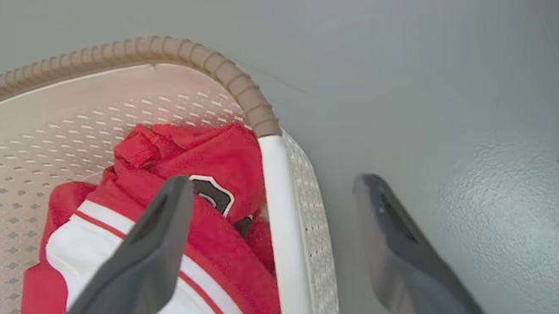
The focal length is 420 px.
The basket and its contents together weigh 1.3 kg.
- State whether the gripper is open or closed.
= Open
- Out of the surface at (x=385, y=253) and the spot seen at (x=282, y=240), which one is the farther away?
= spot seen at (x=282, y=240)
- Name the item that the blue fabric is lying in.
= The fabric is red, not blue; it's in a basket.
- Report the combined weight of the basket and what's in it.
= 1.3 kg
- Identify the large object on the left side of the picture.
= It is a pale plastic basket with a brown wrapped rim.
